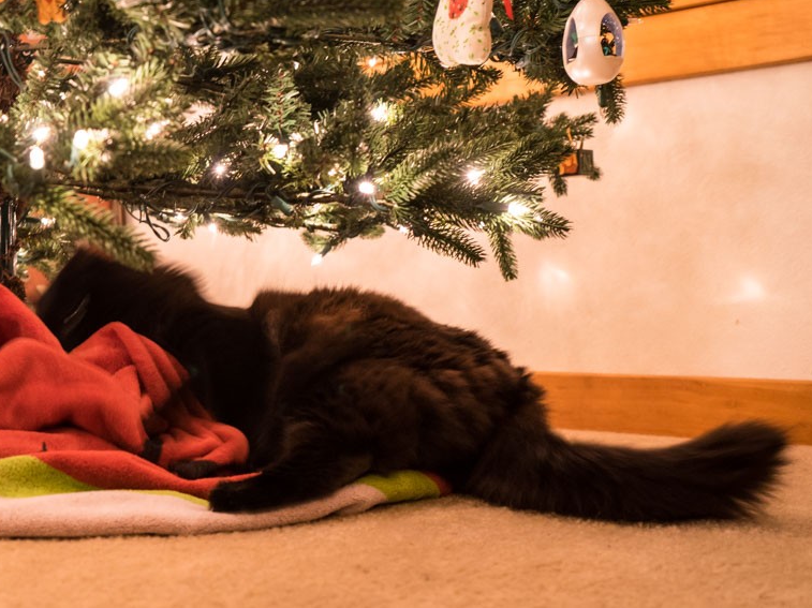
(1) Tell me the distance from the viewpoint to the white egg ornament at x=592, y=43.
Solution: Approx. 105.0 cm
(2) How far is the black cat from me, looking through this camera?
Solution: Approx. 105.1 cm
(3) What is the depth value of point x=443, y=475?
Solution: Approx. 110.3 cm
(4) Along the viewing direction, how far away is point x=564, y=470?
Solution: Approx. 100.8 cm
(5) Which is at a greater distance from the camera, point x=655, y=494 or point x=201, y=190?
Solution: Point x=201, y=190
